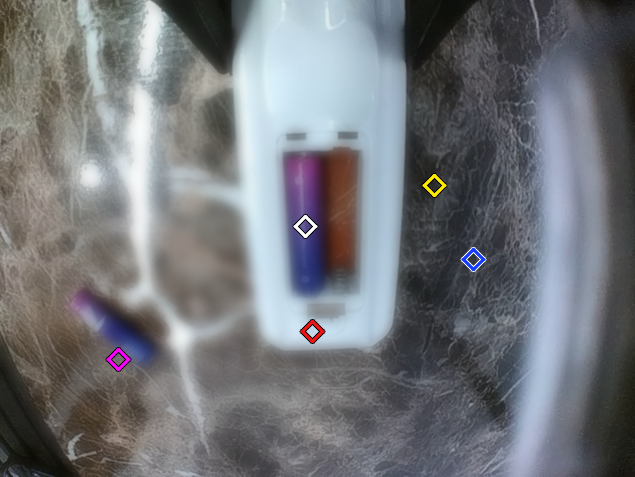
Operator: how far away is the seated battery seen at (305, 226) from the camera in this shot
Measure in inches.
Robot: 3.9
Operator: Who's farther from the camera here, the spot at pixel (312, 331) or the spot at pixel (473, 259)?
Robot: spot at pixel (473, 259)
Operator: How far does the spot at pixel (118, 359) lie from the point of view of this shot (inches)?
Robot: 5.4
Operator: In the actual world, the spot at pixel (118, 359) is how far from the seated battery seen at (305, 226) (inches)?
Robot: 4.7
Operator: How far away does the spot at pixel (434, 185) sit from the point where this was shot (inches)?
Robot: 4.9
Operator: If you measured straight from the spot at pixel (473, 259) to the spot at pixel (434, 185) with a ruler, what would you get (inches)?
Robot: 1.7
